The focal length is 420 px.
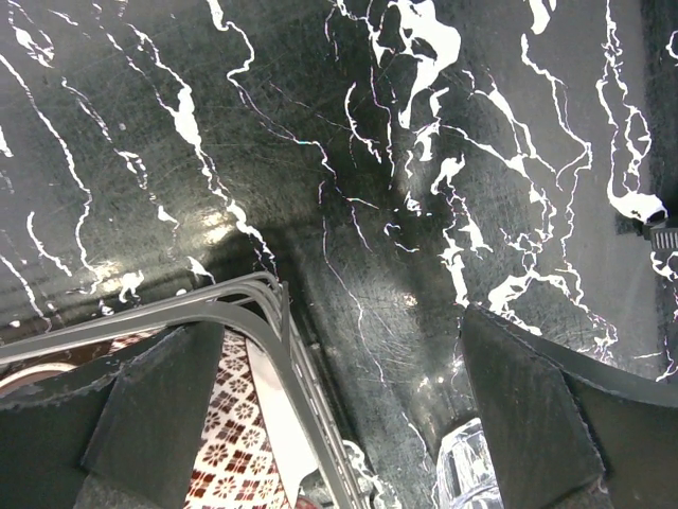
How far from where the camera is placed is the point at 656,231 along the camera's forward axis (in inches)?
8.10

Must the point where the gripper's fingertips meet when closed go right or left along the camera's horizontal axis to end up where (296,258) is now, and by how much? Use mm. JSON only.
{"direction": "left", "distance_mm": 25}

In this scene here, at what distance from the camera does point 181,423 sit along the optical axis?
111 mm

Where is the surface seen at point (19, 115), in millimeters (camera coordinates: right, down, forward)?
(-167, -74, 212)

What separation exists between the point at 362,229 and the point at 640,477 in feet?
0.58

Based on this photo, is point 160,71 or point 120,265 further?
point 120,265

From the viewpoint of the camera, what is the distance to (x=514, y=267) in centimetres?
23.1

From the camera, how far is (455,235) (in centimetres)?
22.6

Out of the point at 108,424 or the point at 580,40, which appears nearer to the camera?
the point at 108,424

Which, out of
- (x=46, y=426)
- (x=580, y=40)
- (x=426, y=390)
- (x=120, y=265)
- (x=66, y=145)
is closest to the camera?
(x=46, y=426)

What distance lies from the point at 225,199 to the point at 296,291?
0.06m

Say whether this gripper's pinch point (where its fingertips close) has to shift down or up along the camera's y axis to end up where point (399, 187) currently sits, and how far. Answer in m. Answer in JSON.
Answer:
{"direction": "up", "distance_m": 0.057}

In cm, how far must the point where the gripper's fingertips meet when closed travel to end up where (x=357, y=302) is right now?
9.2

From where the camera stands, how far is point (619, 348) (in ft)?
0.81

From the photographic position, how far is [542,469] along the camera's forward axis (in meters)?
0.09

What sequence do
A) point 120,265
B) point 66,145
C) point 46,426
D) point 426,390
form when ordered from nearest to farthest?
point 46,426, point 66,145, point 120,265, point 426,390

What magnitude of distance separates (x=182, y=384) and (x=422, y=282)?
0.15 metres

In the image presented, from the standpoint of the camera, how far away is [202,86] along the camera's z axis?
0.673 ft

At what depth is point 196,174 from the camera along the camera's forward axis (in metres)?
0.22

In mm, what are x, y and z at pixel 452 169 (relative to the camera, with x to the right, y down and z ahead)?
(57, -46, 215)

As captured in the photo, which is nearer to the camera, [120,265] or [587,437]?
[587,437]

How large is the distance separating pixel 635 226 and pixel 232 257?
221 mm

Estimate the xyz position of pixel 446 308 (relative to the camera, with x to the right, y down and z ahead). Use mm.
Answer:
(60, 28, 240)

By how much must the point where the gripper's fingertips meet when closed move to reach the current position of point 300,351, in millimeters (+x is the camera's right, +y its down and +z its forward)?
(-24, 36, 99)

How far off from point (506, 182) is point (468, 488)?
8.19 inches

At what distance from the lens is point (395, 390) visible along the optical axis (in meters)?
0.26

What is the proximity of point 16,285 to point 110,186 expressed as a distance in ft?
0.30
